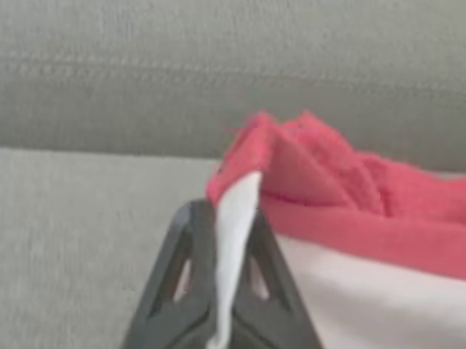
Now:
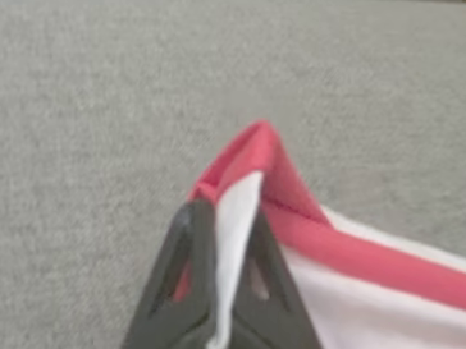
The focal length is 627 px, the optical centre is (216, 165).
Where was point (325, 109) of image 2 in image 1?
hidden
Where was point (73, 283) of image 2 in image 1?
out of view
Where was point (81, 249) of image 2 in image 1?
out of view
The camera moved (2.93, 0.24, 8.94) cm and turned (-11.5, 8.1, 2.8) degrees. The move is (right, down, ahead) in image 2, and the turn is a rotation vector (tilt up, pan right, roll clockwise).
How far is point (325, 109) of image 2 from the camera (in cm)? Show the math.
Match in image 1: hidden, so can't triangulate
Estimated depth ≈ 18.0 cm
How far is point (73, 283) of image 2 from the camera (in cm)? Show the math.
Match in image 1: out of view, so can't triangulate
Estimated depth ≈ 12.2 cm
